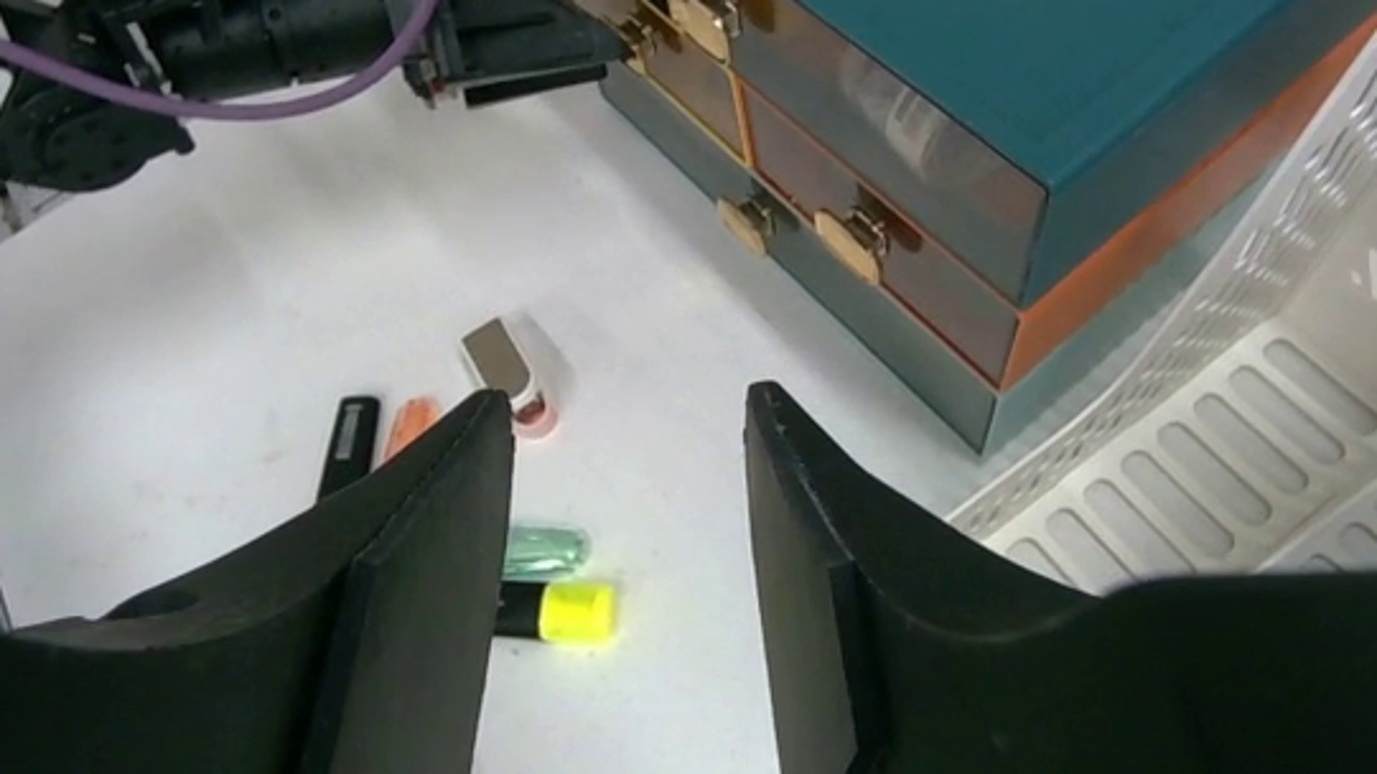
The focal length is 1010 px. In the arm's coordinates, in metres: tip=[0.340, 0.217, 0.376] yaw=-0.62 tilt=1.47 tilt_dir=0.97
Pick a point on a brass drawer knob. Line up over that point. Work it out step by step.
Brass drawer knob: at (853, 238)
Going straight down, the gripper lands at: (775, 768)
Offset right in the picture ≈ 0.052 m
Offset up in the picture ≈ 0.180 m
Picture right, in the arm's axes = (cos(yaw), sin(yaw)) = (cos(-0.62), sin(-0.62)) = (0.814, -0.581)
Picture up, in the arm's axes = (-sin(yaw), cos(yaw)) = (0.581, 0.814)
Move = offset right × picture right + offset up × picture up = 0.052 × (0.814, -0.581) + 0.180 × (0.581, 0.814) = (0.147, 0.116) m
Target = tip + move = (0.340, 0.217) + (0.147, 0.116) = (0.487, 0.333) m
Distance to move = √(0.147² + 0.116²) = 0.187 m
Lined up to begin with (within 0.02 m)? 0.187 ≥ 0.02, so no
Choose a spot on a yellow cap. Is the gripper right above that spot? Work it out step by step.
Yellow cap: at (576, 612)
Going straight down, the gripper lands at: (775, 768)
Offset right in the picture ≈ -0.088 m
Offset up in the picture ≈ 0.068 m
Picture right, in the arm's axes = (cos(yaw), sin(yaw)) = (cos(-0.62), sin(-0.62)) = (0.814, -0.581)
Picture up, in the arm's axes = (-sin(yaw), cos(yaw)) = (0.581, 0.814)
Move = offset right × picture right + offset up × picture up = -0.088 × (0.814, -0.581) + 0.068 × (0.581, 0.814) = (-0.032, 0.106) m
Target = tip + move = (0.340, 0.217) + (-0.032, 0.106) = (0.308, 0.323) m
Distance to move = √((-0.032)² + 0.106²) = 0.111 m
Lined up (within 0.02 m)? 0.111 ≥ 0.02, so no
